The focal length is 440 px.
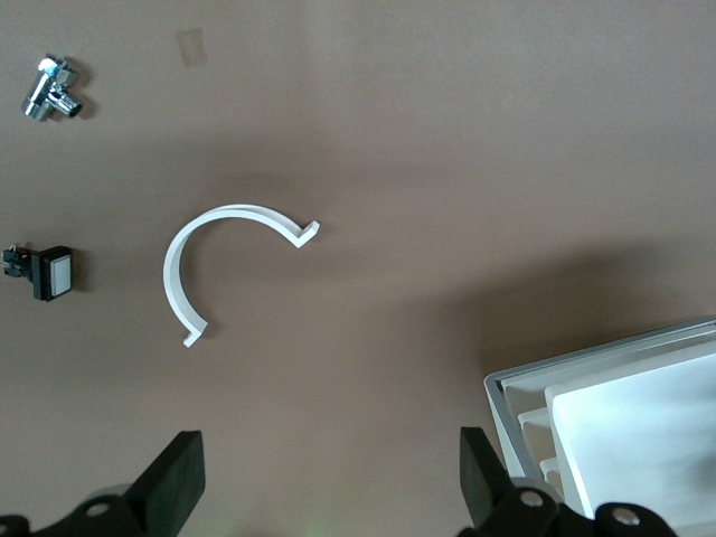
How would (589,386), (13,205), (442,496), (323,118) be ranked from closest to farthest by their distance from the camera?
(589,386) → (323,118) → (13,205) → (442,496)

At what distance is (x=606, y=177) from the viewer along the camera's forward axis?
42.9 cm

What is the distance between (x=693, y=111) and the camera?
406mm

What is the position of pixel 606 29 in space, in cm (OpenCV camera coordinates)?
(21.6, -21.5, 37.8)

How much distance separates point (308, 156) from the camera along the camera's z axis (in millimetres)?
416

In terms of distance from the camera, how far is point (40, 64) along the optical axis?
0.371 meters

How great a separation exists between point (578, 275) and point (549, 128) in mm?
164

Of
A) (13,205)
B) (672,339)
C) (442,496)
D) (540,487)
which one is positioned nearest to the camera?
(540,487)

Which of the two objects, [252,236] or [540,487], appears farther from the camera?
[252,236]

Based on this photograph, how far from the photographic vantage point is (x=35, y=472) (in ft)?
1.853

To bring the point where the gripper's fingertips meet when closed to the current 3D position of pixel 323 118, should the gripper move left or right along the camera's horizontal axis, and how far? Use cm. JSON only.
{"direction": "left", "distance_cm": 2.5}

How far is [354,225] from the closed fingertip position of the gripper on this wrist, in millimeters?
301

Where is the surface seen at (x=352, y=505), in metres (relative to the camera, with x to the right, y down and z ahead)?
(-0.012, 0.321, 0.596)

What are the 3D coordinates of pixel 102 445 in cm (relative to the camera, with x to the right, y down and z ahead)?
(-33.2, 22.1, 55.0)

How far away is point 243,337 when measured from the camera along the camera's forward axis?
1.618 feet

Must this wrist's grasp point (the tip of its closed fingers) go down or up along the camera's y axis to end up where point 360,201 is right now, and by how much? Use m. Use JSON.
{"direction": "up", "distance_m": 0.134}

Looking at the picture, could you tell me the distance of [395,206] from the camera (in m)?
0.437

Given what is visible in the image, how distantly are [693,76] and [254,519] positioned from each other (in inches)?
28.60

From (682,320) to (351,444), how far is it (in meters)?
0.421

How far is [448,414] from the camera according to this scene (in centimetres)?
54.0

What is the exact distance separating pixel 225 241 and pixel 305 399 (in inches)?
8.52

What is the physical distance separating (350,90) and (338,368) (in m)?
0.303

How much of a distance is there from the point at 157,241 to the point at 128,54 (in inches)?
6.85

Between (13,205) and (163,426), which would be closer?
(13,205)

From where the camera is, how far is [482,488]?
0.119 m

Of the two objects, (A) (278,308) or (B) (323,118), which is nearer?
(B) (323,118)

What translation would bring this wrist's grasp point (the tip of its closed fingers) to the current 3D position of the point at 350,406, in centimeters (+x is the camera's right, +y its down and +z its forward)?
(-0.3, 10.1, 36.8)
